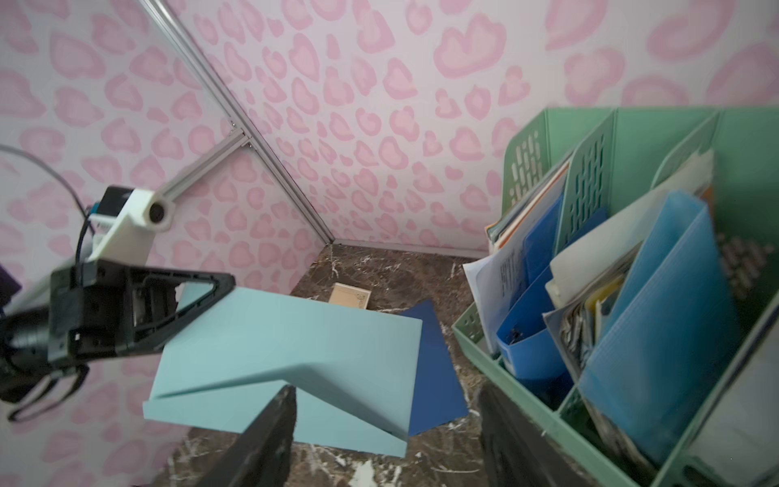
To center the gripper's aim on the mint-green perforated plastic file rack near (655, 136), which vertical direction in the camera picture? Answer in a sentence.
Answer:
From the wrist cam's viewpoint, getting the tool on the mint-green perforated plastic file rack near (655, 136) means going up.
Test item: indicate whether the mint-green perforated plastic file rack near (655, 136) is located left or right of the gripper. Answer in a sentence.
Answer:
With respect to the fingers, the mint-green perforated plastic file rack near (655, 136) is located on the right.
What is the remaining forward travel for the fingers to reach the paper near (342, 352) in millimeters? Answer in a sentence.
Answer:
The forward offset of the paper near (342, 352) from the gripper's fingertips along the gripper's pointing direction is 109mm.
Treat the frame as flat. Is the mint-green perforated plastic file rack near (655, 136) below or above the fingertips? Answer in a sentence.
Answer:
The mint-green perforated plastic file rack near (655, 136) appears above the fingertips in the frame.
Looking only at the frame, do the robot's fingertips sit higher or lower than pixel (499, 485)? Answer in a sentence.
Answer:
The robot's fingertips are higher in the frame.
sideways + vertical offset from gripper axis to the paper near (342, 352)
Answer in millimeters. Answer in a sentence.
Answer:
Aligning the claw with the paper near (342, 352) in the gripper frame takes 40mm to the left and 95mm down.
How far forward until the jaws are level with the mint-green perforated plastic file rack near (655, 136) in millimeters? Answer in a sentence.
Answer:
The mint-green perforated plastic file rack near (655, 136) lies ahead of the gripper tips, along the gripper axis, by 250mm.
